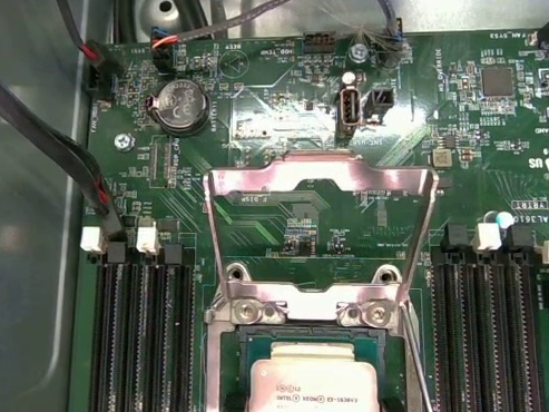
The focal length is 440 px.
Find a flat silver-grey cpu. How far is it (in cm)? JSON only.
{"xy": [312, 403], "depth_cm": 14.7}
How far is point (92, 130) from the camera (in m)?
0.18
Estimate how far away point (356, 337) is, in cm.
15.3
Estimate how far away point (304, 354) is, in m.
0.15
